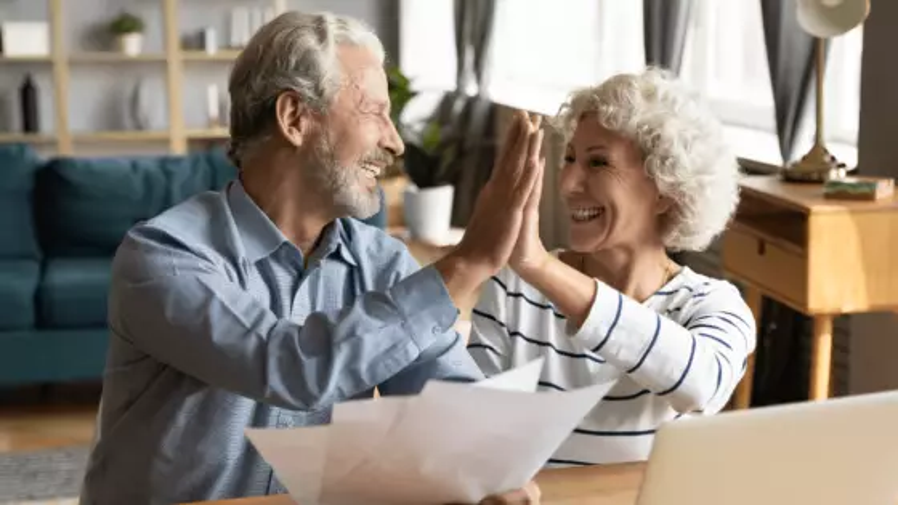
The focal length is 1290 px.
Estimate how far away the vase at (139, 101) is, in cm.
761.3
